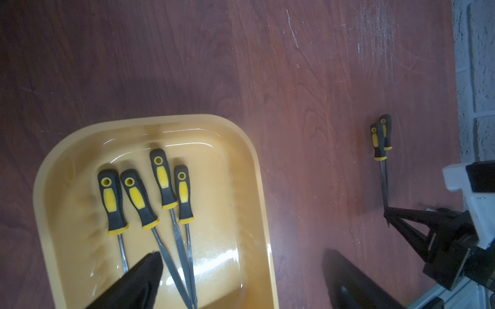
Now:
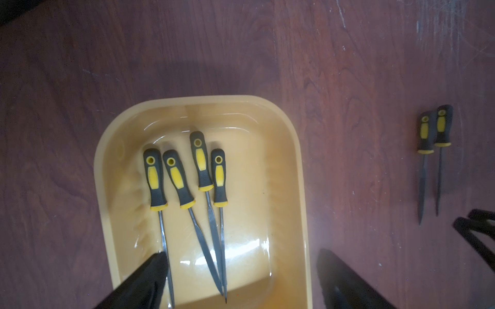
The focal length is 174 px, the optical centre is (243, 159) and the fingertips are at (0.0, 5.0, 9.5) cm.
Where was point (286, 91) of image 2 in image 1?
[248, 105]
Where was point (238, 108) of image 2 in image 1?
[199, 124]
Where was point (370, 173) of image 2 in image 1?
[329, 177]
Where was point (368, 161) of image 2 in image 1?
[326, 167]
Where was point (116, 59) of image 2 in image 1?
[63, 77]
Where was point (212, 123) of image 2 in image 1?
[173, 139]
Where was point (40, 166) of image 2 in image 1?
out of view
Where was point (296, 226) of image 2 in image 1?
[260, 236]
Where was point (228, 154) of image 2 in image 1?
[192, 169]
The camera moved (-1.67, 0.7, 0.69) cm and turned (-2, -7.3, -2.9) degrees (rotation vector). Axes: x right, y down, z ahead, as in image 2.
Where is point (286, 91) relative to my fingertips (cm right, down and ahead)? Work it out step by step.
In image 1: (248, 105)
Lens distortion: small, but non-square pixels can throw off triangulation
Depth ≈ 22.9 cm
Right of the camera ≈ 5.7 cm
Down from the camera ≈ -8.5 cm
From the fingertips = (right, down, depth) - fingertips = (5.7, -8.5, 22.9) - (0.0, 5.0, 9.5) = (5.7, -13.5, 13.4) cm
Between the fingers? no
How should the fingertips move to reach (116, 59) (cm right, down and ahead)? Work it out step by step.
In image 1: (63, 77)
Lens distortion: small, but non-square pixels can throw off triangulation
Depth ≈ 18.2 cm
Right of the camera ≈ -13.4 cm
Down from the camera ≈ -9.8 cm
From the fingertips = (right, down, depth) - fingertips = (-13.4, -9.8, 18.2) - (0.0, 5.0, 9.5) = (-13.4, -14.8, 8.7) cm
Between the fingers? no
